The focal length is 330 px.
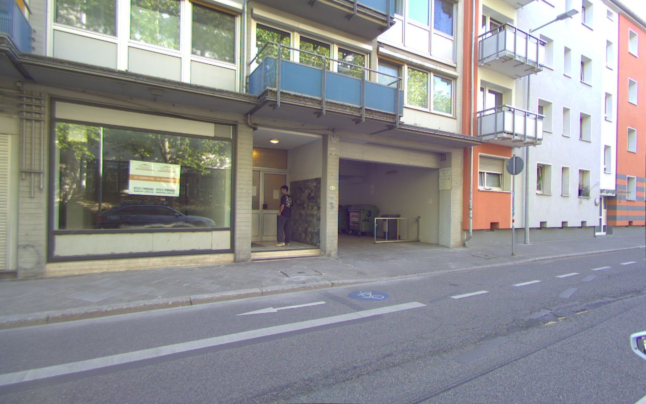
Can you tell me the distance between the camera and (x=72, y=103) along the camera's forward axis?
6564mm

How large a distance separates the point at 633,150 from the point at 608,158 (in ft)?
11.0

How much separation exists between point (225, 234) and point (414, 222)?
8379mm

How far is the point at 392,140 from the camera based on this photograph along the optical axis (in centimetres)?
1067

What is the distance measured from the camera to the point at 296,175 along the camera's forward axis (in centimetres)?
1096

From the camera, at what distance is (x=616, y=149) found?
18985 mm

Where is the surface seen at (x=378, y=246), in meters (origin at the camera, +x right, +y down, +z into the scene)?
(1.75, 1.34, 11.06)

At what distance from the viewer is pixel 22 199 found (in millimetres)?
6169

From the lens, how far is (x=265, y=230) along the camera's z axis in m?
11.1

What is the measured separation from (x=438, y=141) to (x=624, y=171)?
1583 centimetres

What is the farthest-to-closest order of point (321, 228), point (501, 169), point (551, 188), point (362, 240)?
1. point (551, 188)
2. point (501, 169)
3. point (362, 240)
4. point (321, 228)

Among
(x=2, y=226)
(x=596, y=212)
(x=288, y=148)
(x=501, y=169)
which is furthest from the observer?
(x=596, y=212)

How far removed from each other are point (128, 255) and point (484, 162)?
12664mm

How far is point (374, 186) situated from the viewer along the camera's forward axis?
16.0 meters

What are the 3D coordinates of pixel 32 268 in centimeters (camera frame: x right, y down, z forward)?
(-552, 115, 623)

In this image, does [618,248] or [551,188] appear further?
[551,188]

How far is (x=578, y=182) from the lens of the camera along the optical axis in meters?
17.1

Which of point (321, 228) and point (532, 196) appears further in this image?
point (532, 196)

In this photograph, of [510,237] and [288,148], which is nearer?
[288,148]

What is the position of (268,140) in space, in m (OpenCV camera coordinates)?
(-1.81, -1.95, 10.61)

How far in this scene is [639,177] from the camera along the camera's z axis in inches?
816

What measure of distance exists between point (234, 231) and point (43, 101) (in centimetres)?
444

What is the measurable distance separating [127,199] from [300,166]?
44.2 feet
